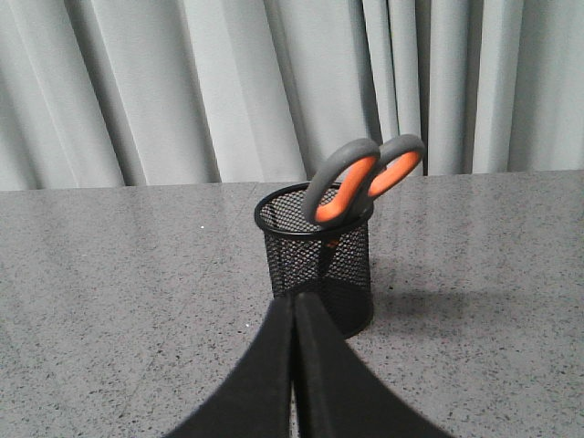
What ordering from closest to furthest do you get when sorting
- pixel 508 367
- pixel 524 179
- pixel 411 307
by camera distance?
1. pixel 508 367
2. pixel 411 307
3. pixel 524 179

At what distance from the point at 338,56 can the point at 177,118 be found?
0.24 m

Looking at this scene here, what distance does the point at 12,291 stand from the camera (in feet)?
1.46

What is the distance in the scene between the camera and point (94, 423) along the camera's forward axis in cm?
28.9

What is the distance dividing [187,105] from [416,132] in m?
0.32

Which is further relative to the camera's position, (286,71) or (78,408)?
(286,71)

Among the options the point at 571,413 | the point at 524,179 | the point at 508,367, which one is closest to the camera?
the point at 571,413

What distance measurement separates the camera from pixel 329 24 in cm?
55.9

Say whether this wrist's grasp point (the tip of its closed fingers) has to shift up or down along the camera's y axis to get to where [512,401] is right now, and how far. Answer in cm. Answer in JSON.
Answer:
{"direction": "down", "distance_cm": 8.3}

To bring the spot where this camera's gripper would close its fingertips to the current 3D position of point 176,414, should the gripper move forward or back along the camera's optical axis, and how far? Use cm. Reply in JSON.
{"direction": "forward", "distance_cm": 17.2}

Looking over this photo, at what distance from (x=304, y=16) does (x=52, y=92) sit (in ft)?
1.21

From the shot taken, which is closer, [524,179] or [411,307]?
[411,307]

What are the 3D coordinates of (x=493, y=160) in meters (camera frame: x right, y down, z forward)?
(0.259, -0.065, 0.589)

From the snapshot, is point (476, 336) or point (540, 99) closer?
point (476, 336)

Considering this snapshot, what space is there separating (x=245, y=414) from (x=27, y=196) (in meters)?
0.73

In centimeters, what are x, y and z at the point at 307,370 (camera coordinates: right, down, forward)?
(0.2, 2.9, 8.0)

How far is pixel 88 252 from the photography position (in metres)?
0.50

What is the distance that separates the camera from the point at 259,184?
2.046 ft

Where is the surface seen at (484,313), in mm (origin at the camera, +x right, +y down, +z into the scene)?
(145, 79, 344)

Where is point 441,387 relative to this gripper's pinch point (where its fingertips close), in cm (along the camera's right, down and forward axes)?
(9.2, 8.1, 16.9)

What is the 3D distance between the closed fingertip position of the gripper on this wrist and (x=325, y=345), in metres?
0.03

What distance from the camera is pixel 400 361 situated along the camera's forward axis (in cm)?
30.9

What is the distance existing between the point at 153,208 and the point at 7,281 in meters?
0.18

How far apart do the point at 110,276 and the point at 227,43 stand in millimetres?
321

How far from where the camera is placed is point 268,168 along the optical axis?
25.14 inches

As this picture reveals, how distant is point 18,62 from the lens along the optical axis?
2.170 feet

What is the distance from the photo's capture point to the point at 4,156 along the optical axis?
28.08 inches
